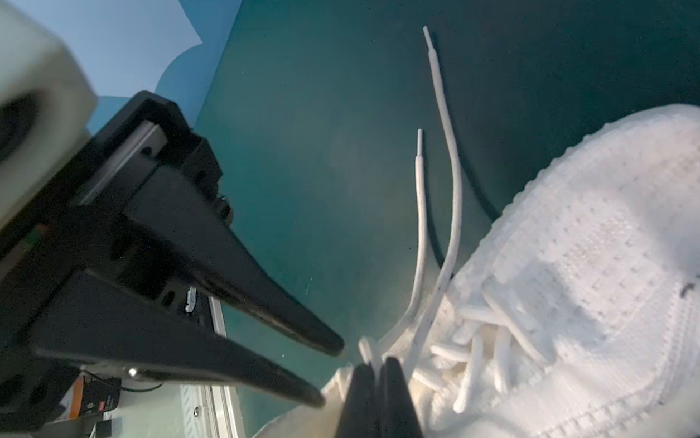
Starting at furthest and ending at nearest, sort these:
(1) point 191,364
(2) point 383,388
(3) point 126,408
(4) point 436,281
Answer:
1. (3) point 126,408
2. (4) point 436,281
3. (1) point 191,364
4. (2) point 383,388

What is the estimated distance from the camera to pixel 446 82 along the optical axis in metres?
0.223

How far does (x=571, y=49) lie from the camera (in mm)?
163

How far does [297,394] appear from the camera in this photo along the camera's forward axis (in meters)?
0.118

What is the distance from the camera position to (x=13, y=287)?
4.11 inches

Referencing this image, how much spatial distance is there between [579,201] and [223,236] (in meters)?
0.127

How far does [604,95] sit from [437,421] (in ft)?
0.471

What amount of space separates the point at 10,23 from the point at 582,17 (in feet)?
0.659

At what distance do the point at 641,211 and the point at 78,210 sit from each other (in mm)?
180

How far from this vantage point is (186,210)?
120 millimetres

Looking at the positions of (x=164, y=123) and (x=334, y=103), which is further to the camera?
(x=334, y=103)

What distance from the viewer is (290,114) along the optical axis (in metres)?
0.378

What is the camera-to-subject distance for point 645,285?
12.2 cm

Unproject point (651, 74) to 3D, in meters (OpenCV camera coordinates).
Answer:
(0.122, -0.055, 0.139)

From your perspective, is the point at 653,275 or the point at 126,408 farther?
the point at 126,408

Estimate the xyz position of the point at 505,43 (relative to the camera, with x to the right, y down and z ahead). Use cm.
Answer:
(8.5, -9.0, 19.0)

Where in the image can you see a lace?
(457, 195)

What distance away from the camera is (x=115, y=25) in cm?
55.4
